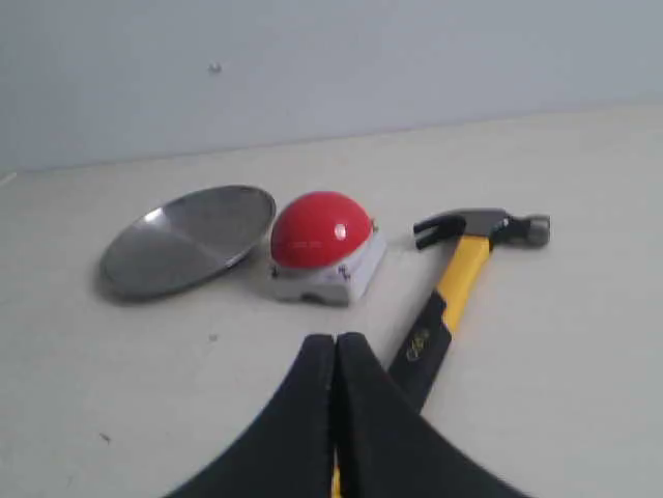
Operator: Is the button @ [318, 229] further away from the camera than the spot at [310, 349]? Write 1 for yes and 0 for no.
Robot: 1
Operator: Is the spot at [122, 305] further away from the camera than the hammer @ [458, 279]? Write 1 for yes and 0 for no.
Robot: 1
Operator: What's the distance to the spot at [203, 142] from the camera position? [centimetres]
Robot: I'd say 85.1 centimetres.
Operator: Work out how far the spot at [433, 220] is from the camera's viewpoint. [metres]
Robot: I'd say 0.471 metres.
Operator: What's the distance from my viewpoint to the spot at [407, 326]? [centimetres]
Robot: That's 39.6 centimetres.
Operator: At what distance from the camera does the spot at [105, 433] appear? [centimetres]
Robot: Somewhere near 38.7 centimetres.
